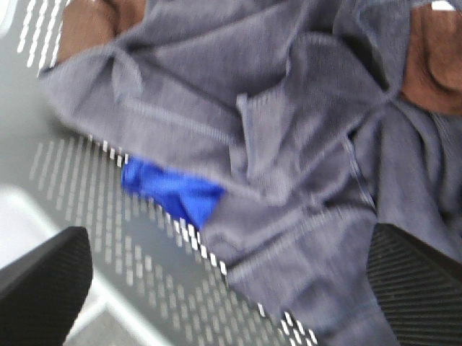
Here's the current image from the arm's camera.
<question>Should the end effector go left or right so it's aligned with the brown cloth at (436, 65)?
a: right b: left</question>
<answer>a</answer>
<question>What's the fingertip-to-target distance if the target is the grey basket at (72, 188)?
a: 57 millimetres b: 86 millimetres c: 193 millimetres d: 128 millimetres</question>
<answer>c</answer>
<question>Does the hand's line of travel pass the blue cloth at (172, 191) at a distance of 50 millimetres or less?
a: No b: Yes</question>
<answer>a</answer>
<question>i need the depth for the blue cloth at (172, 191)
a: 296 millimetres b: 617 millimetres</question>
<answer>a</answer>
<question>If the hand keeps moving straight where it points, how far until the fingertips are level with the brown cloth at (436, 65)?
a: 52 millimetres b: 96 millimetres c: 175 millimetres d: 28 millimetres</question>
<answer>b</answer>
